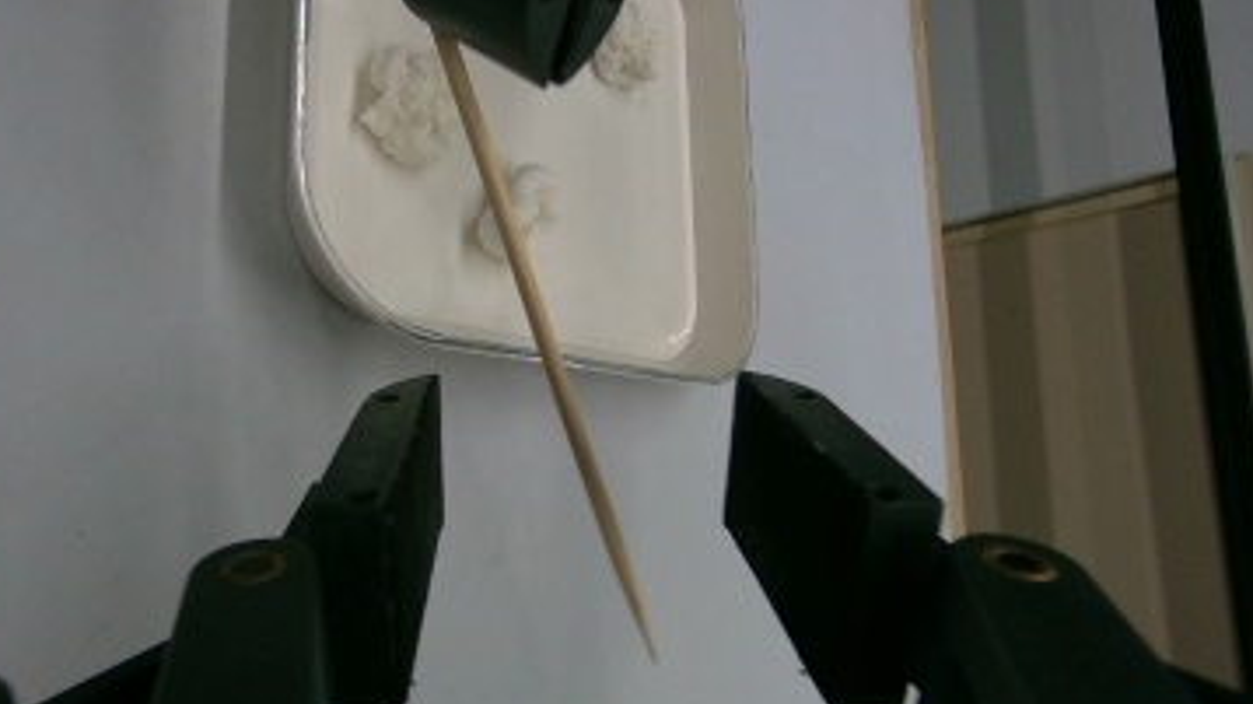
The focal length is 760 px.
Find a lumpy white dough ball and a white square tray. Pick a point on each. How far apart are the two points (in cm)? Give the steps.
Lumpy white dough ball: pixel (414, 127), depth: about 15.2 cm
White square tray: pixel (645, 257), depth: about 21.9 cm
Offset across the image: about 5.9 cm
Depth offset = 21.9 - 15.2 = 6.7 cm
Total distance = sqrt(offset across the image^2 + depth offset^2) = sqrt(5.9^2 + 6.7^2) = 8.9 cm
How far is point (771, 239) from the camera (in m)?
0.280
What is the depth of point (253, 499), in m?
0.133
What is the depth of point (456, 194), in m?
0.170
